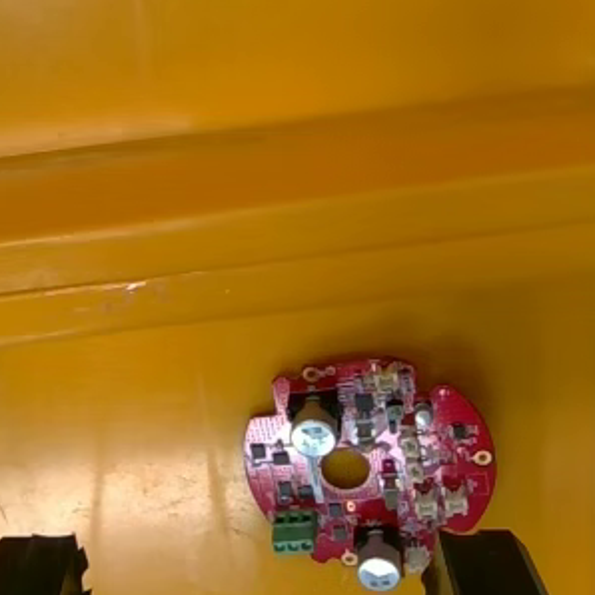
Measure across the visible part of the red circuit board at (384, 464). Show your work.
Physical size: about 9.0 cm
Endpoints: (246, 464), (494, 464)
Size in the image = 494 - 246 = 248 px
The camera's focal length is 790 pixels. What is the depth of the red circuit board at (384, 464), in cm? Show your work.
Distance = focal length * physical size / size in the image = 790 * 9.0 / 248 = 28.7 cm
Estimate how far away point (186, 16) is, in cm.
24.4
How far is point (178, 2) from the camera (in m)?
0.242
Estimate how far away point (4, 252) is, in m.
0.200
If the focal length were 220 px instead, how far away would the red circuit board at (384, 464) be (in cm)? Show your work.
Distance = focal length * physical size / size in the image = 220 * 9.0 / 248 = 8.0 cm
